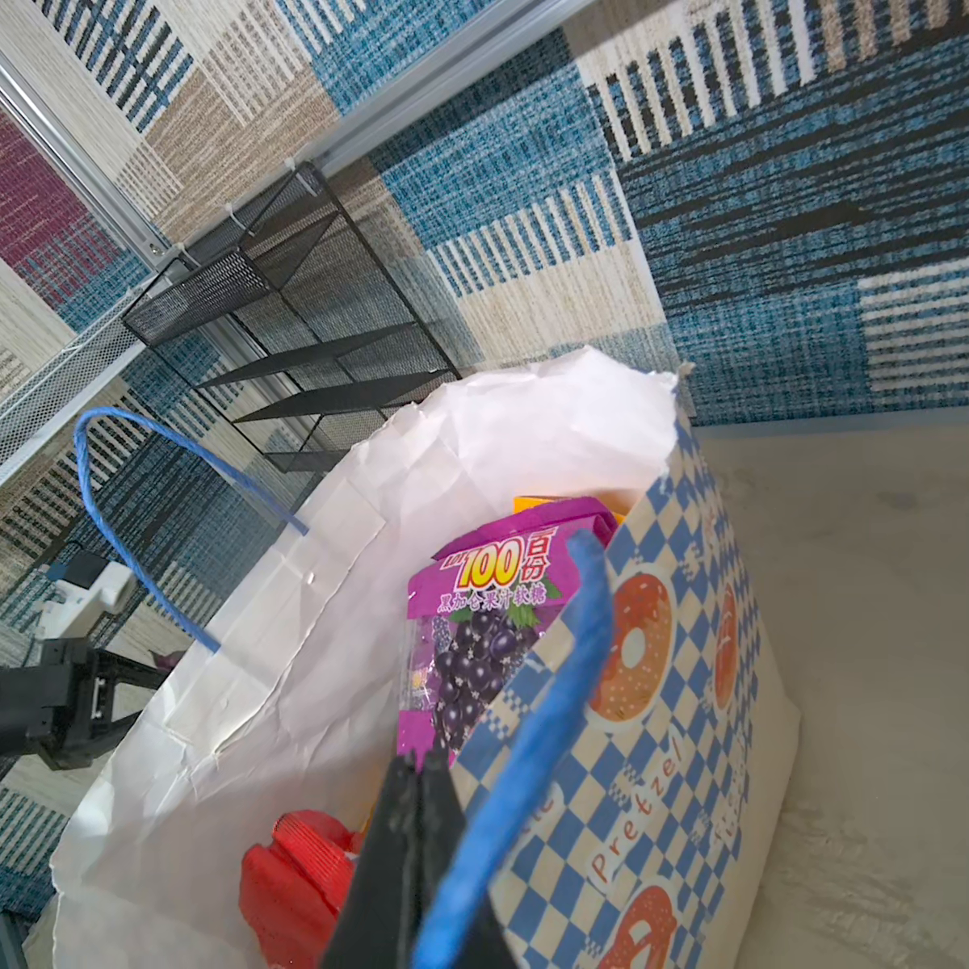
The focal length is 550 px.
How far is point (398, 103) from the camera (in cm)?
43.5
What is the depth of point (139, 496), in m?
0.802
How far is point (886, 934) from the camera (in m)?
0.272
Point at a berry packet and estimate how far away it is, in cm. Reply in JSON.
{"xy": [496, 587], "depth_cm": 29.9}
